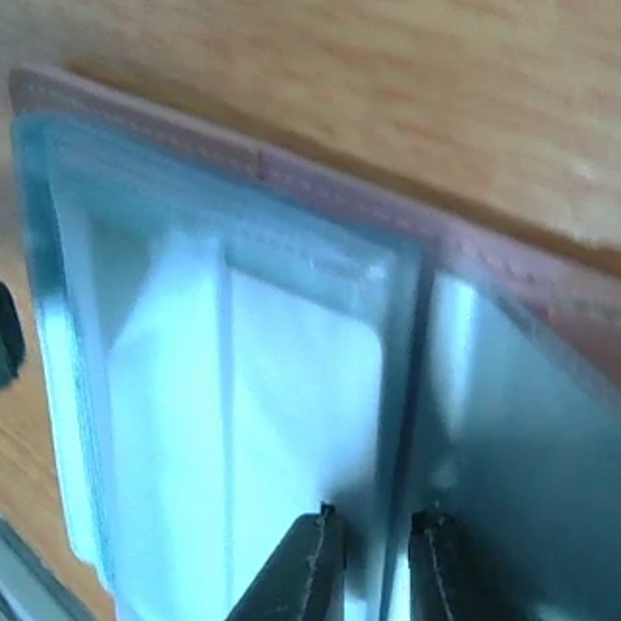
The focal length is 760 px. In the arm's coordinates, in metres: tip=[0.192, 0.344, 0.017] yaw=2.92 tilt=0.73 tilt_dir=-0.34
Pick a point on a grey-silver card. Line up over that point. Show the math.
Grey-silver card: pixel (296, 397)
Spot straight below the gripper: (377, 553)
Gap right in the image: about -0.011 m
Gap up in the image: about 0.019 m
Image right, in the arm's axes = (cos(yaw), sin(yaw)) = (cos(2.92), sin(2.92)) = (-0.976, 0.220)
Image up, in the arm's axes = (-sin(yaw), cos(yaw)) = (-0.220, -0.976)
Move = gap right * image right + gap up * image up = -0.011 * (-0.976, 0.220) + 0.019 * (-0.220, -0.976) = (0.007, -0.021) m
Target = tip + move = (0.192, 0.344) + (0.007, -0.021) = (0.199, 0.323) m
Length of the move = sqrt(0.007^2 + (-0.021)^2) = 0.022 m
Lined up to begin with (within 0.02 m)? 0.022 >= 0.02, so no
